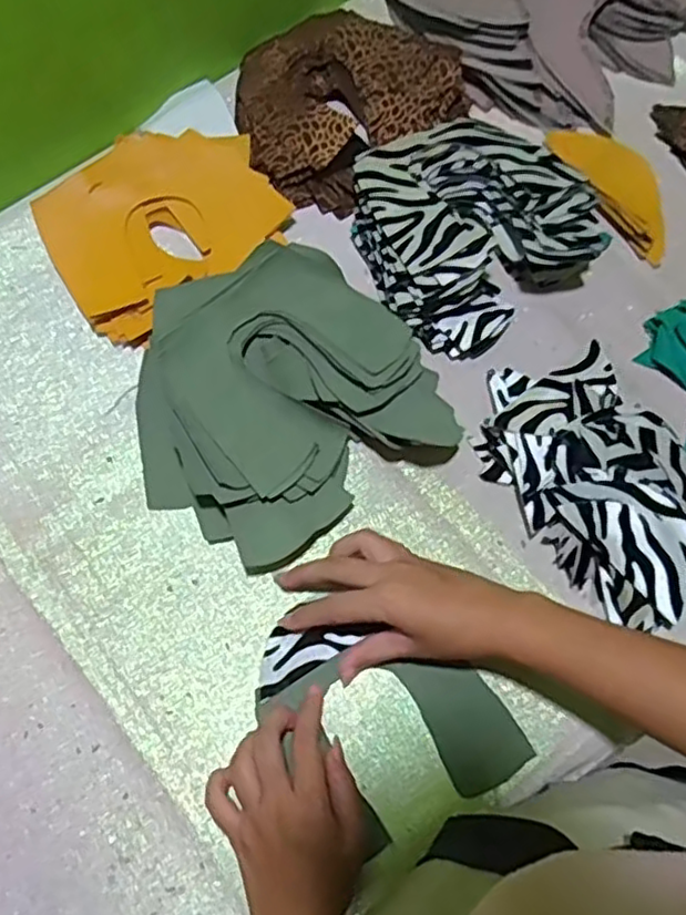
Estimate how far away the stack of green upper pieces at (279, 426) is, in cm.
51.7
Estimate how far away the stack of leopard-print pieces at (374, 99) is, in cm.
62.5
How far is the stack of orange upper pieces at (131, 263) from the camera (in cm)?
58.4
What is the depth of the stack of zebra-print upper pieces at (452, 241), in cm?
56.1
